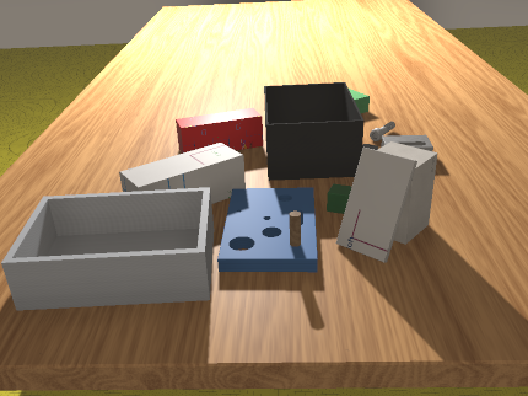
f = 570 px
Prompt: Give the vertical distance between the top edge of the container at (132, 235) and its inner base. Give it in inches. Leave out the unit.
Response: 1.9

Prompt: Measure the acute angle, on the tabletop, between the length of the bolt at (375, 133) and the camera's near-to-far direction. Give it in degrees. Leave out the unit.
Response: 39

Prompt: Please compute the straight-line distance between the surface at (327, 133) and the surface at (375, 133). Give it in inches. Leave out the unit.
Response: 6.3

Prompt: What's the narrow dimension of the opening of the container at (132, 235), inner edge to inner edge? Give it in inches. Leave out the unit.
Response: 4.6

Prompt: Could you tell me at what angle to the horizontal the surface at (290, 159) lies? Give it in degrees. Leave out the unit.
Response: 90

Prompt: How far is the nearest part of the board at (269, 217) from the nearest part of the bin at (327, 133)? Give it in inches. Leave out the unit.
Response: 2.1

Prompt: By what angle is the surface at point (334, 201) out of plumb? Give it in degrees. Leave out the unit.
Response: 1

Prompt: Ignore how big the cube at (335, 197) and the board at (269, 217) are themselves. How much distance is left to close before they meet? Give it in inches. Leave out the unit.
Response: 0.6

